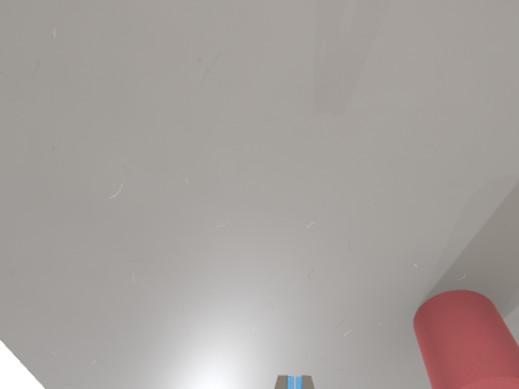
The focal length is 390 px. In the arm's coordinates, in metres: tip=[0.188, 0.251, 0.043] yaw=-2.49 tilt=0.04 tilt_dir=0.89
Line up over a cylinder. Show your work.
Cylinder: pixel (478, 371)
Spot straight below the gripper: (299, 267)
Offset right in the picture ≈ 0.073 m
Offset up in the picture ≈ -0.012 m
Picture right, in the arm's axes = (cos(yaw), sin(yaw)) = (cos(-2.49), sin(-2.49)) = (-0.795, -0.606)
Picture up, in the arm's axes = (-sin(yaw), cos(yaw)) = (0.606, -0.795)
Move = offset right × picture right + offset up × picture up = 0.073 × (-0.795, -0.606) + (-0.012) × (0.606, -0.795) = (-0.065, -0.035) m
Goal = tip + move = (0.188, 0.251) + (-0.065, -0.035) = (0.123, 0.216) m
Length of the move = √((-0.065)² + (-0.035)²) = 0.074 m
Lined up to begin with (within 0.02 m)? 0.074 ≥ 0.02, so no
